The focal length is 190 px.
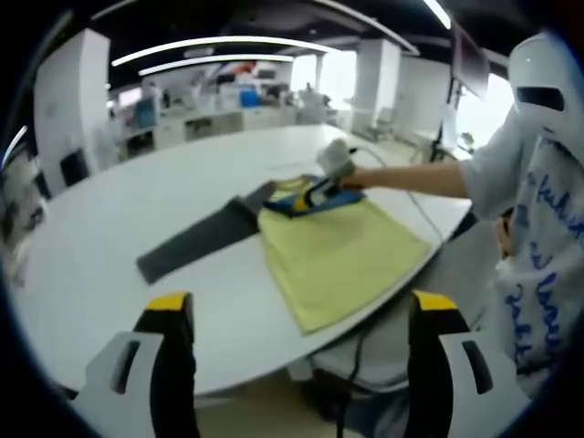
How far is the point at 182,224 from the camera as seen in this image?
0.426 meters

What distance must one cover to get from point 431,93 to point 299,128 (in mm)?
4405

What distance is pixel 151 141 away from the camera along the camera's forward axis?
9.478 ft

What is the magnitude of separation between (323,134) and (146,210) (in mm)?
1055

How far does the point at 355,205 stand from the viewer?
53.3 centimetres

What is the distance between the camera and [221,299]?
286 mm

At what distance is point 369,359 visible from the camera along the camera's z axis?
0.214 meters

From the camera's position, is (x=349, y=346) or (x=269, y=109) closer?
(x=349, y=346)

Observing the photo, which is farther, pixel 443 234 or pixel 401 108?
pixel 401 108

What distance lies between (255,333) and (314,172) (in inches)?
22.56

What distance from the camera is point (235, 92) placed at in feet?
6.910

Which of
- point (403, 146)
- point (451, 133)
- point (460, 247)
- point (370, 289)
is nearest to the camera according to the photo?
point (370, 289)

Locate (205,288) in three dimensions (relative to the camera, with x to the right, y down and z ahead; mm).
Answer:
(-166, 135, 298)

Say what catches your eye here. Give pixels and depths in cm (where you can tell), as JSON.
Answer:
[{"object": "white table", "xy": [100, 246]}, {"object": "dark grey template", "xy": [196, 239], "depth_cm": 39.1}, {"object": "yellow T-shirt", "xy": [343, 255], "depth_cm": 38.5}, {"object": "pale sweatshirt", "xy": [539, 228]}]

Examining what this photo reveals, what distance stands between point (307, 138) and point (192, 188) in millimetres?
724

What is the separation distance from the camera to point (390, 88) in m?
3.574

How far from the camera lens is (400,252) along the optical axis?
0.396m

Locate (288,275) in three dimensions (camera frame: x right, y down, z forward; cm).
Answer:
(-1.9, 11.2, 33.8)
